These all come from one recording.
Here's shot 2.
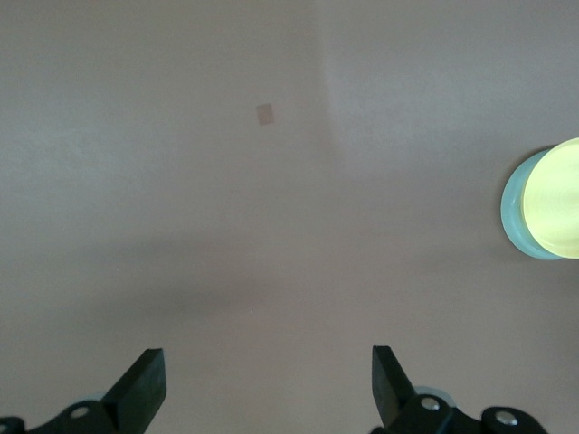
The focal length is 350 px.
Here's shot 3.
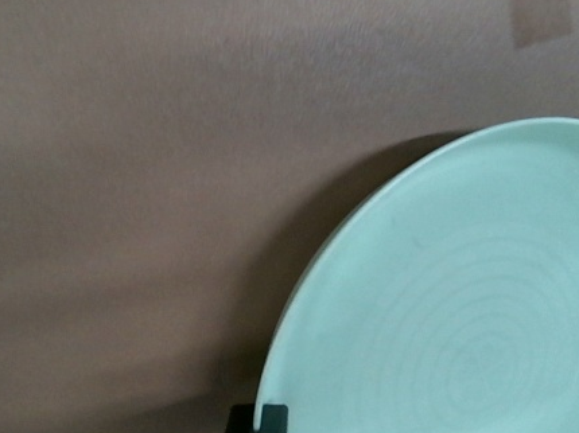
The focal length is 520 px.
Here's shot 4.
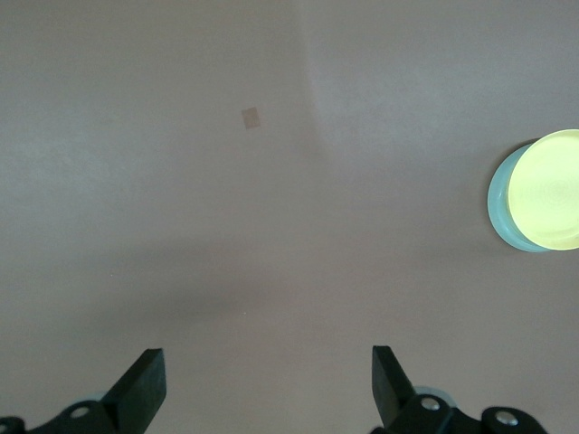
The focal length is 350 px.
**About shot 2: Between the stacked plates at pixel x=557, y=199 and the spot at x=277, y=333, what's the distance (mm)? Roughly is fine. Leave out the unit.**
494

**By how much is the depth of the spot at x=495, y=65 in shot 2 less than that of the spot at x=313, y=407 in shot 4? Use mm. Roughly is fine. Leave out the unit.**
88

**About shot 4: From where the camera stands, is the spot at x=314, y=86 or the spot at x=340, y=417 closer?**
spot at x=314, y=86

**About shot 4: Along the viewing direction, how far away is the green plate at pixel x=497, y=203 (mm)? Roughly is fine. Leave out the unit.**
557

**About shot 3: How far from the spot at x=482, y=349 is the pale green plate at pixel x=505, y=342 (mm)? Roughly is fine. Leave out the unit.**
10

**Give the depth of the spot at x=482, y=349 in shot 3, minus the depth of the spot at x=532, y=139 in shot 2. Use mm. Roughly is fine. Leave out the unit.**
-368

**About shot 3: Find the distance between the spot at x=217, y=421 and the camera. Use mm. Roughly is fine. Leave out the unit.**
165

